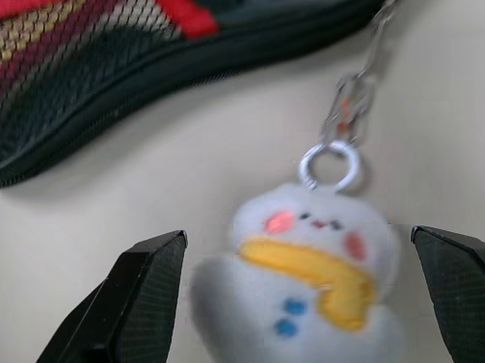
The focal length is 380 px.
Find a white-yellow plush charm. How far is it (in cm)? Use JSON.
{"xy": [293, 322], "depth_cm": 9.0}
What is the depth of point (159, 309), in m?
0.080
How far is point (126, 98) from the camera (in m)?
0.140
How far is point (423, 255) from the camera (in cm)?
9.4
